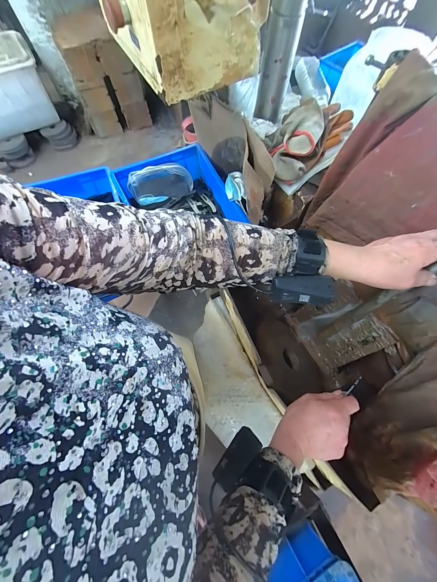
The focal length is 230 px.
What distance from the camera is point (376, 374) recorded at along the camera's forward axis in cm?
49.4

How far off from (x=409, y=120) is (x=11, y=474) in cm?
55.9

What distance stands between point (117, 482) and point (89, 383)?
64mm

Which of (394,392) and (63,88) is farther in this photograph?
(63,88)

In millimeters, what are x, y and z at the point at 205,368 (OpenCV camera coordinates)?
(-33, 198, 595)

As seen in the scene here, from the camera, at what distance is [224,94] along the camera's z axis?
577 mm

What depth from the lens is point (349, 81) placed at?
0.533m

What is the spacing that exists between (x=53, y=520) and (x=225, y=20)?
0.591 meters

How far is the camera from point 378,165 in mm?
362

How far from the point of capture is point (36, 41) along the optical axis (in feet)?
5.088

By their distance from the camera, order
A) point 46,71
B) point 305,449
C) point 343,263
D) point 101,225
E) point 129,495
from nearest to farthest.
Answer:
point 129,495 → point 101,225 → point 343,263 → point 305,449 → point 46,71

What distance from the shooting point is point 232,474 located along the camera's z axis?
0.293m

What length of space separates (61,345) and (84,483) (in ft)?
0.273

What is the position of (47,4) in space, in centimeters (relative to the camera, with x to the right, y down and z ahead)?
(-107.8, -180.3, 145.7)

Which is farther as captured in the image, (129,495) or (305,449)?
(305,449)

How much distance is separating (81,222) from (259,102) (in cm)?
61.0

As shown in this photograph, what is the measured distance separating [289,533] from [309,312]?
0.464 metres

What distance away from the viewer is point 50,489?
0.129 meters

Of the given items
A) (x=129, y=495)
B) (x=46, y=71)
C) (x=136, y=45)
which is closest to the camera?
(x=129, y=495)

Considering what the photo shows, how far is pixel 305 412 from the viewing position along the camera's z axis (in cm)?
34.0

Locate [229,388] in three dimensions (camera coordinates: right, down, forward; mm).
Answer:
(24, 217, 518)

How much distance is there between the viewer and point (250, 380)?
50.5 cm

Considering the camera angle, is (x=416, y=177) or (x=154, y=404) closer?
(x=154, y=404)
